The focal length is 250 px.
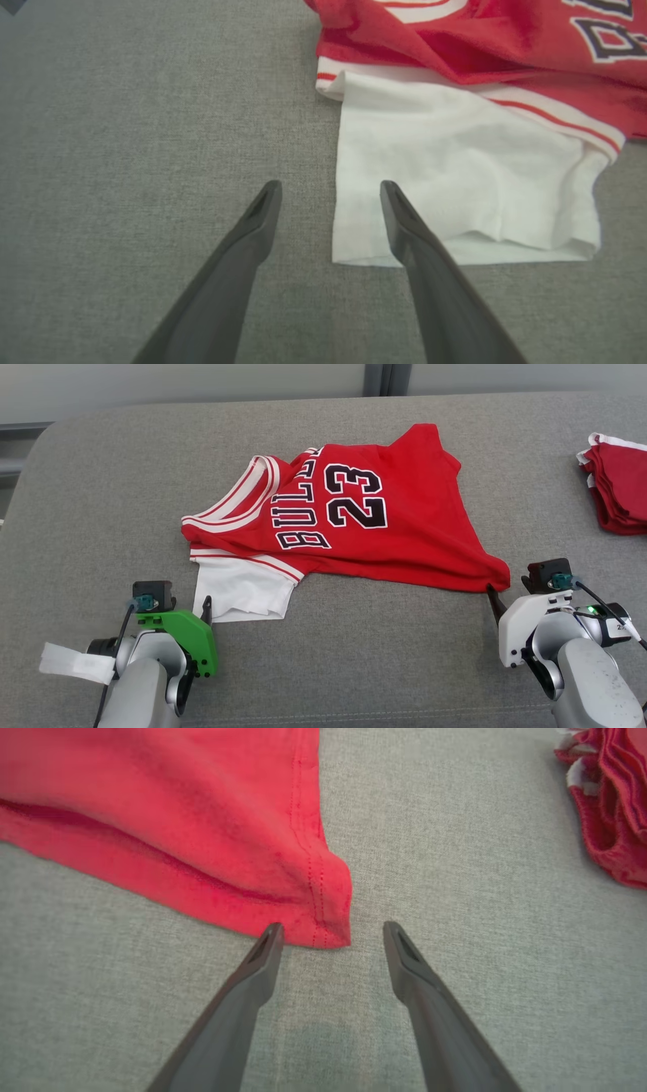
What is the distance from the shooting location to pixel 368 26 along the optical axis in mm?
111

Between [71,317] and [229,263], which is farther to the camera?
[71,317]

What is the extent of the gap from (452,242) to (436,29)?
10.1cm

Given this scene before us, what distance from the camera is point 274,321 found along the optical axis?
104 millimetres

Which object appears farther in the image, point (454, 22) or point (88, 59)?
point (88, 59)

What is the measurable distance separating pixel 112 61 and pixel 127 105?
42 millimetres

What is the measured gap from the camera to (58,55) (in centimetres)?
15.9

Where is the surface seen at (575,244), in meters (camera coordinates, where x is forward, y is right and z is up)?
(0.104, 0.112, -0.031)

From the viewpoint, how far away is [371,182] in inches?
4.69

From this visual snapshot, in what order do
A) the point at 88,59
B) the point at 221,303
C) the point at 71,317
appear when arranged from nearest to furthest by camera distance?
the point at 221,303, the point at 71,317, the point at 88,59

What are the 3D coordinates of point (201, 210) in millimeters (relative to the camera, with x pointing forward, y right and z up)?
(117, -58, -17)

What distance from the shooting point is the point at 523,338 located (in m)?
0.102

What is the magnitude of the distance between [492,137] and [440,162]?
0.026 meters

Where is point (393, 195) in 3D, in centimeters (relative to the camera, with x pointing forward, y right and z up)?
(9.4, 2.7, -0.8)

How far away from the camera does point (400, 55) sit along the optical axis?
0.399ft

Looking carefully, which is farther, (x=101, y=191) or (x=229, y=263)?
(x=101, y=191)

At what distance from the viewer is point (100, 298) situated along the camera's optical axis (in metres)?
0.105

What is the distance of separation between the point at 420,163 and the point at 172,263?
12.3cm

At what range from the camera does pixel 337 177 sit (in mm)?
118

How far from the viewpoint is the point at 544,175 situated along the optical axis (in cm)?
11.4

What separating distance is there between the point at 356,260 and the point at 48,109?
19.9 cm

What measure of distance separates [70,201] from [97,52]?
0.338ft

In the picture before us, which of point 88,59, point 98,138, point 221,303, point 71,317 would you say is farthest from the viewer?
point 88,59
